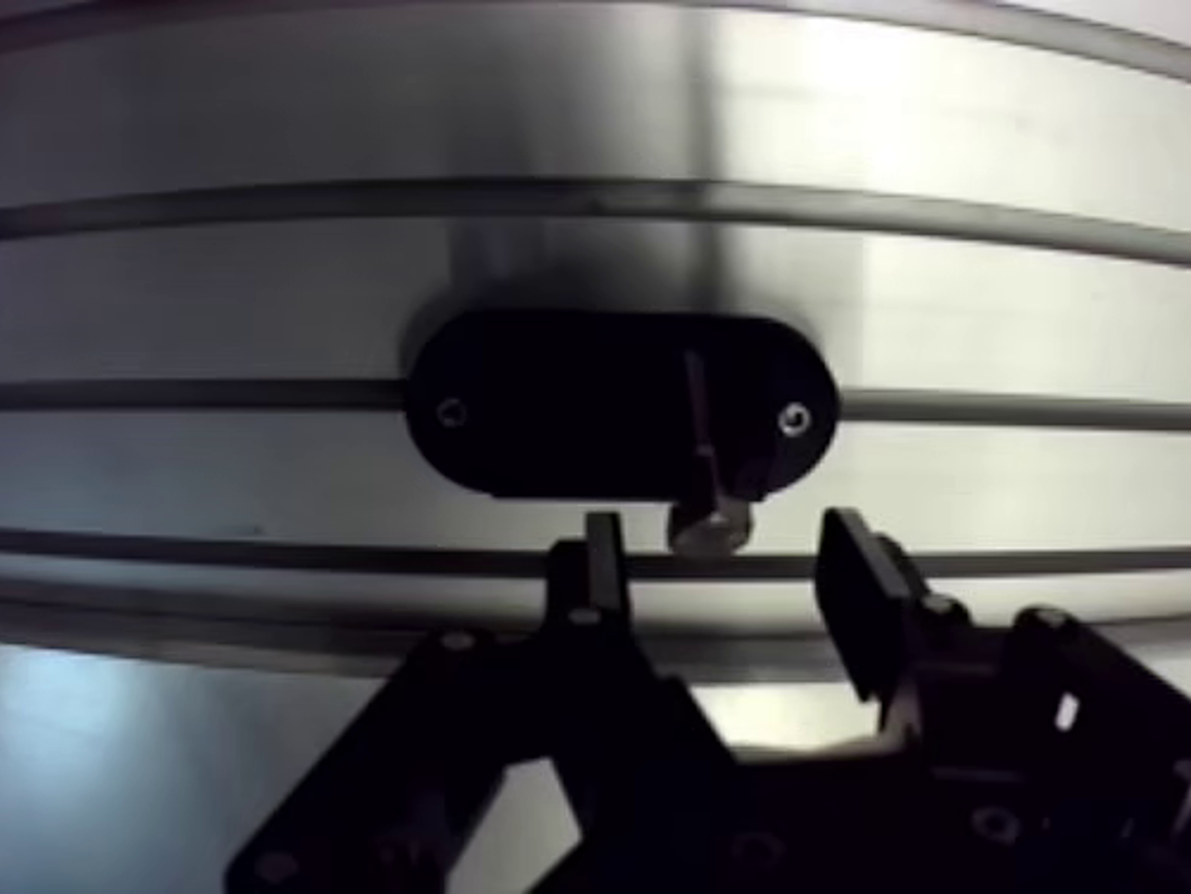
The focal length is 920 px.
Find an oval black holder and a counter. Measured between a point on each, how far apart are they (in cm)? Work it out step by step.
Oval black holder: pixel (533, 410), depth: about 20.9 cm
Counter: pixel (1032, 286), depth: about 20.6 cm
Gap in the image plane: about 13.0 cm
Depth gap = 20.9 - 20.6 = 0.3 cm
Total distance = sqrt(gap in the image plane^2 + depth gap^2) = sqrt(13.0^2 + 0.3^2) = 13.0 cm
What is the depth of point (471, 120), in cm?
19.2
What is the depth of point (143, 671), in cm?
25.8
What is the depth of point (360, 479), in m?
0.236
